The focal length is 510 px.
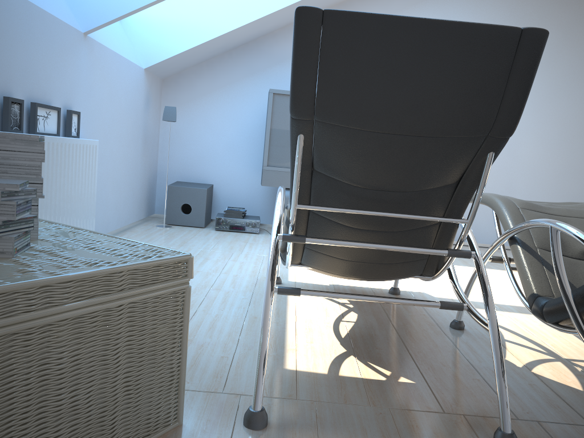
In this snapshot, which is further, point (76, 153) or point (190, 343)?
point (76, 153)

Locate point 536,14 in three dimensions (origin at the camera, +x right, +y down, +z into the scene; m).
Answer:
(2.59, -2.17, 5.36)

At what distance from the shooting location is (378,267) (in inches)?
82.7

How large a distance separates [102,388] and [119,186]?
341cm

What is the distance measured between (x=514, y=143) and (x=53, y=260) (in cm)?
534

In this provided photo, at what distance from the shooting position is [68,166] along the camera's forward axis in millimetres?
3082

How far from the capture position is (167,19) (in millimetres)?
4725

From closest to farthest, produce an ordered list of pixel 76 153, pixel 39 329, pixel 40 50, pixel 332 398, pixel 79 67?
pixel 39 329, pixel 332 398, pixel 40 50, pixel 76 153, pixel 79 67

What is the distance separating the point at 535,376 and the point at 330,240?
105 centimetres

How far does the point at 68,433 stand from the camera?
1158mm

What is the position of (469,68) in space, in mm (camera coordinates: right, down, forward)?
(530, -450, 1509)

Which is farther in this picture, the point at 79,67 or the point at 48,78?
the point at 79,67

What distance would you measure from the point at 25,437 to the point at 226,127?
4.70 metres

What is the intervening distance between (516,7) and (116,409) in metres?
5.66

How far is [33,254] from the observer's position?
125 cm

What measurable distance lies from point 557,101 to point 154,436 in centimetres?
554

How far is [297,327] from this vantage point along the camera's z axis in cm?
243

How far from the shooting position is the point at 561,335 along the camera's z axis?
2679 mm

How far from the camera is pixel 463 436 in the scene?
5.13 feet

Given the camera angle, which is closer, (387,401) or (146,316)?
(146,316)

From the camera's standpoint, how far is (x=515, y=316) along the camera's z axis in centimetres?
296

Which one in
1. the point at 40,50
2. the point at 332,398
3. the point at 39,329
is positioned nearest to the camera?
the point at 39,329

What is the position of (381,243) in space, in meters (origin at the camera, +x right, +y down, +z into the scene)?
(0.34, 0.09, 1.90)
